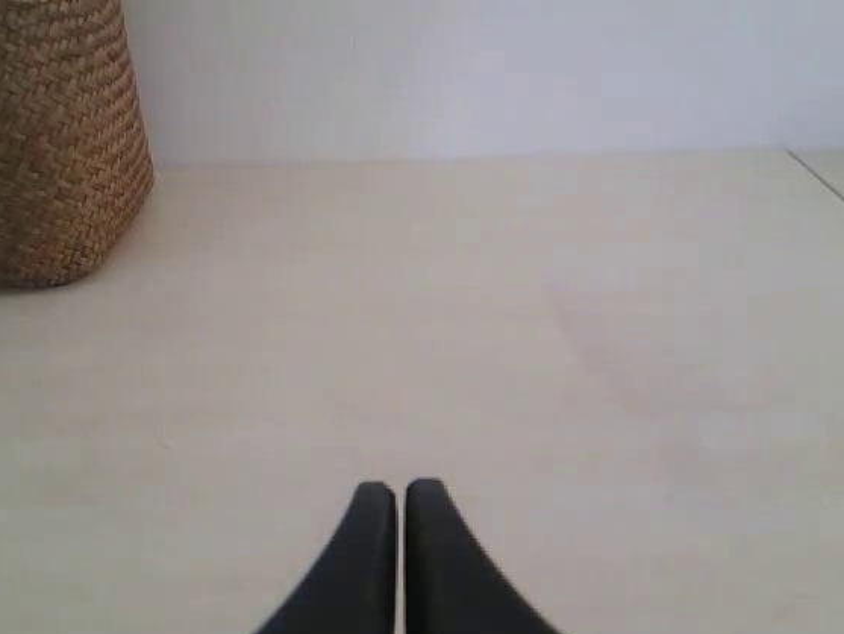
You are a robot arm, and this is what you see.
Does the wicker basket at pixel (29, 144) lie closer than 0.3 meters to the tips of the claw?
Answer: No
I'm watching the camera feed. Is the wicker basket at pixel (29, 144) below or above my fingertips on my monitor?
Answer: Above
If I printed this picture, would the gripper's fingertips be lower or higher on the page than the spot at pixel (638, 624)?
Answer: Higher
